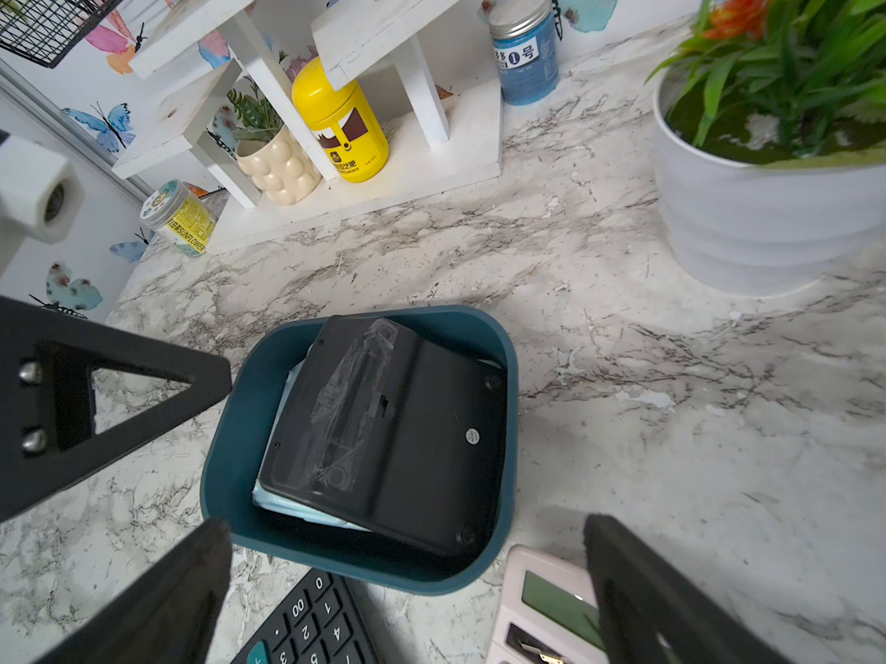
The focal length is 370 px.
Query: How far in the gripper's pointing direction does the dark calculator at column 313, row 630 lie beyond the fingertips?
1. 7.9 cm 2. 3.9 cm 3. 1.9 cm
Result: 1
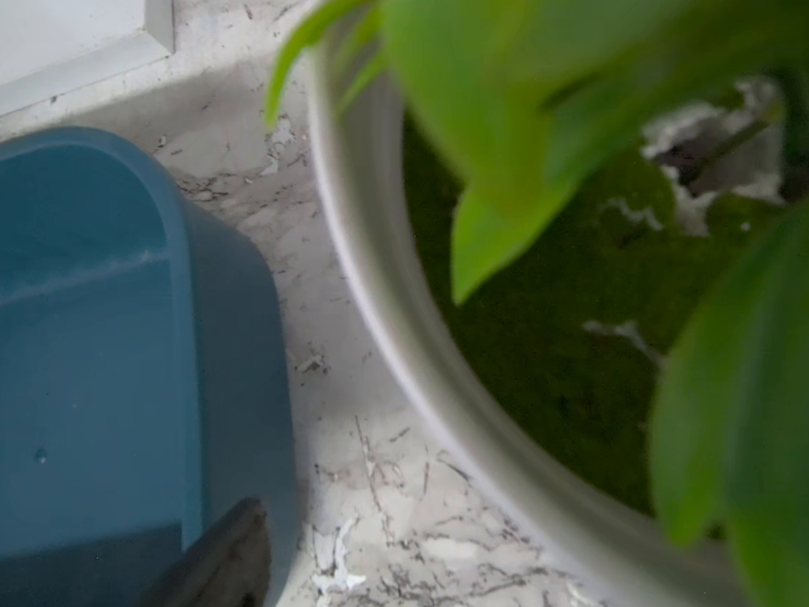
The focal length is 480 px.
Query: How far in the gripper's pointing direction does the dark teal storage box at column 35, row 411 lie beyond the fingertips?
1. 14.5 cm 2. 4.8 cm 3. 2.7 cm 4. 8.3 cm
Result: 4
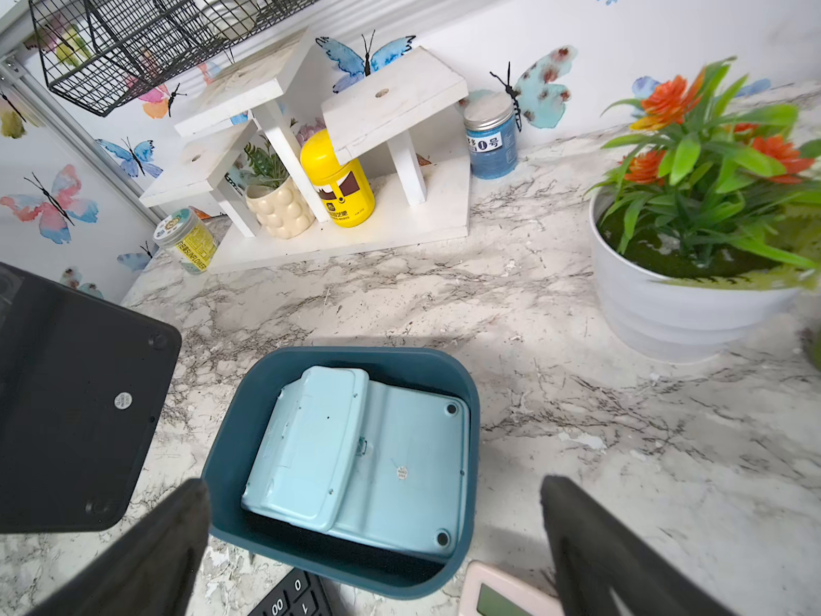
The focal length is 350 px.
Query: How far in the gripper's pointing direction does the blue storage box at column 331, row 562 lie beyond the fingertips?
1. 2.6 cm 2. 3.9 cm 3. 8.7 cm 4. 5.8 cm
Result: 3
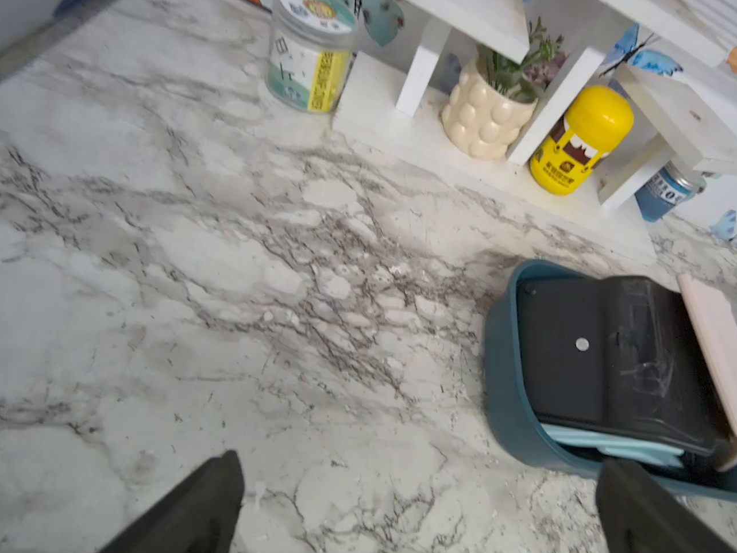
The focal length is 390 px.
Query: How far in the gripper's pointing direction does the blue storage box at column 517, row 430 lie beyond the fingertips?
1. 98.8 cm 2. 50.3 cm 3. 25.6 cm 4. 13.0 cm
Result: 4
